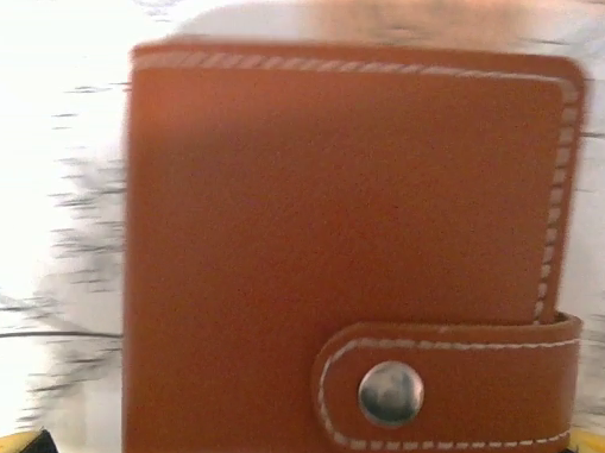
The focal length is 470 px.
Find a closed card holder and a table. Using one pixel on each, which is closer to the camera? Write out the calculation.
Closed card holder: pixel (339, 262), depth ~ 6.7 cm
Table: pixel (6, 226), depth ~ 9.9 cm
Comparison: 6.7 < 9.9
Closer: closed card holder
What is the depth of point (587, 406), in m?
0.091
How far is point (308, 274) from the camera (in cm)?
6.7
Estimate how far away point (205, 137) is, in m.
0.065
